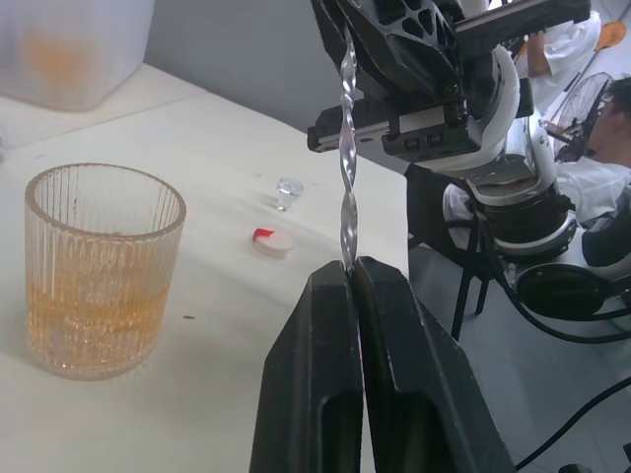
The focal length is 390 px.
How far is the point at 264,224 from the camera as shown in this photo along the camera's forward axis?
0.396 m

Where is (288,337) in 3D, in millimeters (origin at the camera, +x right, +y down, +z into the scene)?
(-5, 18, 68)

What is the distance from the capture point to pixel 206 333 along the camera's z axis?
0.841ft

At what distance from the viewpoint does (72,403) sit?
0.634 feet

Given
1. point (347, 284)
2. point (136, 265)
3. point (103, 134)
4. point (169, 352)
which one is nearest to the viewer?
point (347, 284)

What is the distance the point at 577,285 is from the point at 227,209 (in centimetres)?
30.9

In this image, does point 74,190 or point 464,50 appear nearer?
point 464,50

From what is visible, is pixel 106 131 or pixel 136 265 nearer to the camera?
pixel 136 265

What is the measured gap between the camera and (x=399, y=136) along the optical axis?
16.0 cm

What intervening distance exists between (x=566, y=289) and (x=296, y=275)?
214 mm

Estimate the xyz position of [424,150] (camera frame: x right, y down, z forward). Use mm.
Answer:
(45, -34, 160)

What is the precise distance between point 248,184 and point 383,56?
13.45 inches

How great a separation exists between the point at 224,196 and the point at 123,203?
0.652 feet

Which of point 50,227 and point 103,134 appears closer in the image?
point 50,227

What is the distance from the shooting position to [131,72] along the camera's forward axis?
1.963 feet

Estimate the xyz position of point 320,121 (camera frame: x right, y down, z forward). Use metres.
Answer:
(0.003, -0.053, 0.187)

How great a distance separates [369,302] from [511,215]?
245mm

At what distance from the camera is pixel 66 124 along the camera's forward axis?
1.376 feet

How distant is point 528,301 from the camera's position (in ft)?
1.042

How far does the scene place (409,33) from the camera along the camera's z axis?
0.125 m

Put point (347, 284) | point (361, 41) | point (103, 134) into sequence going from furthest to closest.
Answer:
point (103, 134), point (361, 41), point (347, 284)

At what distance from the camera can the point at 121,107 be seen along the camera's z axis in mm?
506

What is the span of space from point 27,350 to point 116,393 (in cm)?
5.4
